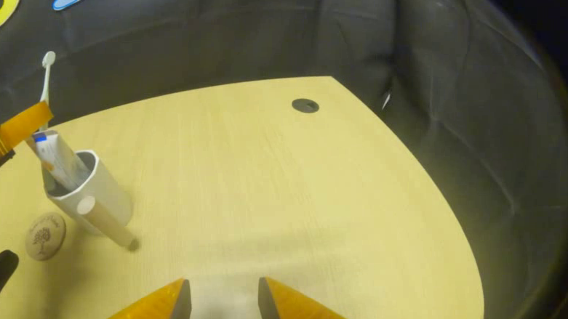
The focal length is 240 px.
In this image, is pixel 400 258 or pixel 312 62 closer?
pixel 400 258

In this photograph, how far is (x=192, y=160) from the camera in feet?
1.108

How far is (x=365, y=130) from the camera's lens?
41.4 centimetres

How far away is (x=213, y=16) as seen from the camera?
0.444 meters

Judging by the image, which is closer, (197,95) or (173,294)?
(173,294)

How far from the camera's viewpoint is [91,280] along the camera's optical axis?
0.571 ft

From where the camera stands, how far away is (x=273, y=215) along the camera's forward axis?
277 mm

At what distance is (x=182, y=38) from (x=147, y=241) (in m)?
0.513

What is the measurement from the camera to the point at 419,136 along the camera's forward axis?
1.925ft

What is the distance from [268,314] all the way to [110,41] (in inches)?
26.21

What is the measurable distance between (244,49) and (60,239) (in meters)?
0.601

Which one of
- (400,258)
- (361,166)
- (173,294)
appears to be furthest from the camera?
(361,166)

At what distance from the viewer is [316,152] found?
36.2 centimetres

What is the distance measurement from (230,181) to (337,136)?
199 mm

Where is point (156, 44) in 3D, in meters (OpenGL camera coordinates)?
(-0.282, 0.333, -0.445)

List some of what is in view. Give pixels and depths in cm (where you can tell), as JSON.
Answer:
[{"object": "cup", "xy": [95, 190], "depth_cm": 18.6}, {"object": "toothbrush", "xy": [46, 75]}, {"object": "bench", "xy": [266, 190], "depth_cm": 30.4}, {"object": "toothpaste", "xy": [57, 158], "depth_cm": 13.6}]

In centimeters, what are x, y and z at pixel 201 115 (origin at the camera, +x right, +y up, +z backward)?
(-15.8, 10.2, -43.2)

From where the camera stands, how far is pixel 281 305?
0.331ft
